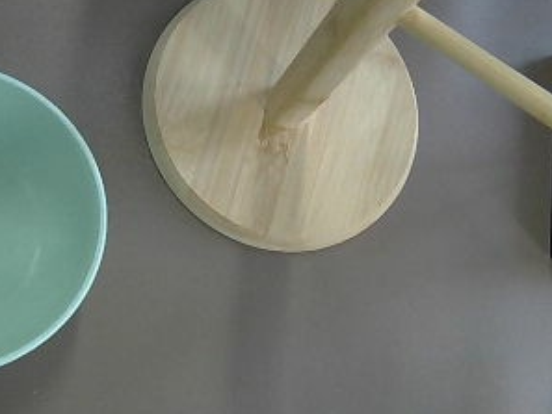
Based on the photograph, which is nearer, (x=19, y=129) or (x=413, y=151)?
(x=19, y=129)

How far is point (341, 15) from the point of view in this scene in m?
0.346

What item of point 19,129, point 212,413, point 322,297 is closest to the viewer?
point 19,129

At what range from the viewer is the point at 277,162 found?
1.458 ft

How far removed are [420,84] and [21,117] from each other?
22.8 centimetres

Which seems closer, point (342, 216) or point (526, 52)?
point (342, 216)

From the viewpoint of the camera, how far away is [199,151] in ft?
1.424

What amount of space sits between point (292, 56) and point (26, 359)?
0.680 ft

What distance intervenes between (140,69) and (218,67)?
0.133 feet

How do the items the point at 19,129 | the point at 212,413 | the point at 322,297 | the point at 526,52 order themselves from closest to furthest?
the point at 19,129, the point at 212,413, the point at 322,297, the point at 526,52

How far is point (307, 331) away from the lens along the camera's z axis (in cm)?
43.8

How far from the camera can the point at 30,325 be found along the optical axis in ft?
1.165

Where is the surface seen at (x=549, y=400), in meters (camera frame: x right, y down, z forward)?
(0.147, 0.105, 0.468)

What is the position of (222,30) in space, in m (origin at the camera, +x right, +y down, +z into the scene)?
(-0.028, -0.092, 0.454)

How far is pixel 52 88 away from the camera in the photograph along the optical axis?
431 millimetres

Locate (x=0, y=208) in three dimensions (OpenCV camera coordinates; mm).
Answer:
(-128, 1, 394)

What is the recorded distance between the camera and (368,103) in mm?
468

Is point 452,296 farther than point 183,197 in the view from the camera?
Yes

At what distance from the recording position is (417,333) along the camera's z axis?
0.455 m

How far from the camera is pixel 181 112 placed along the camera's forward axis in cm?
43.6

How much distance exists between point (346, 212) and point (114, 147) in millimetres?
124

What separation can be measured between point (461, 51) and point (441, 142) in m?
0.166

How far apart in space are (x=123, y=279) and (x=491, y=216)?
208 millimetres
